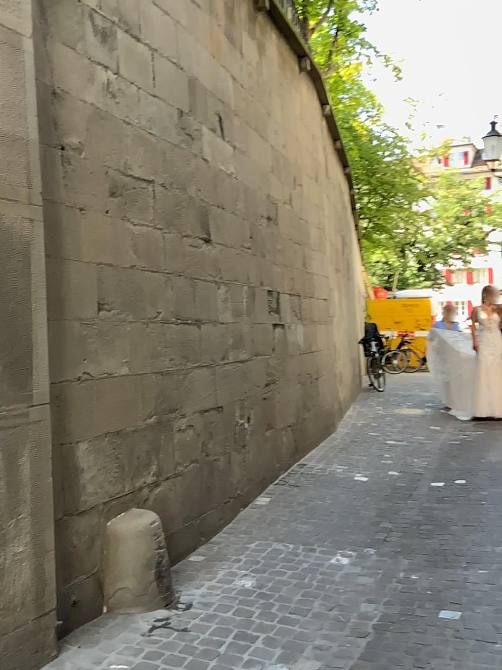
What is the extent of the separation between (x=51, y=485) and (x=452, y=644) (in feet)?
6.35

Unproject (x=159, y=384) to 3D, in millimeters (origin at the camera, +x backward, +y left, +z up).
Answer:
(-4772, 551, -298)

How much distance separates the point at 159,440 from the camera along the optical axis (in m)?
4.75

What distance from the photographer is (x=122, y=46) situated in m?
4.52

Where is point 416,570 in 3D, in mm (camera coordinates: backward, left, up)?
(-4549, -919, -1314)

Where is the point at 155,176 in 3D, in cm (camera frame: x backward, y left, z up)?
(-485, 59, 98)

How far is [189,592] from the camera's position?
4325mm

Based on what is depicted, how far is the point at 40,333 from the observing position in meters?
3.48

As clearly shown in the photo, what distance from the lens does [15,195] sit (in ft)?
11.1

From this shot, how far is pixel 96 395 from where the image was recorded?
411cm

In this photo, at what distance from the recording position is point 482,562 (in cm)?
463

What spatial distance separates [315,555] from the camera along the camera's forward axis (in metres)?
4.87

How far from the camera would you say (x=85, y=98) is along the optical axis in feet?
13.4

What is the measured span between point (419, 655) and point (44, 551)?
1.70m
